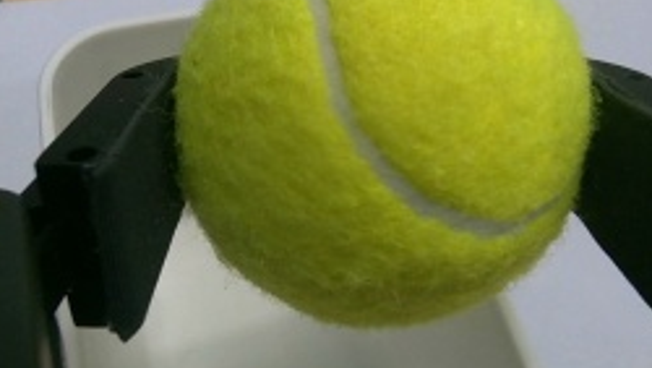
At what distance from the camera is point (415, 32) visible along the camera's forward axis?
7.1 cm

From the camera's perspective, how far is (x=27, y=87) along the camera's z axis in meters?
0.26

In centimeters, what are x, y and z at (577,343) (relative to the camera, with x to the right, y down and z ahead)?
(10.0, 6.3, 22.5)

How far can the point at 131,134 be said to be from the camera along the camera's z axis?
8.3cm

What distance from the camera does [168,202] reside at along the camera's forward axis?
98 millimetres

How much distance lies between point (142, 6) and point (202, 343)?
175 millimetres

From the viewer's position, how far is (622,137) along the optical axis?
9.1 cm

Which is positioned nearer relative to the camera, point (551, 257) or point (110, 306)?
point (110, 306)

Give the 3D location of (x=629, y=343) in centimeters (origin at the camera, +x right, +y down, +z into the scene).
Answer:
(12.2, 6.4, 22.7)

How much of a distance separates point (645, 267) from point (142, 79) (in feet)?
0.29

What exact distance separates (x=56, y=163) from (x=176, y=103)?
0.091 feet

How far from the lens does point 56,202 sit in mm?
76

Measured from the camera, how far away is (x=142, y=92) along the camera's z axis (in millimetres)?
94

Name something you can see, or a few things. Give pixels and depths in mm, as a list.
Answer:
- tennis ball (379, 113): 72 mm

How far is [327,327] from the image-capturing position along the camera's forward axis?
0.719 ft

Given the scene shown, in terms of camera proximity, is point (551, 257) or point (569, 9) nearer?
point (551, 257)
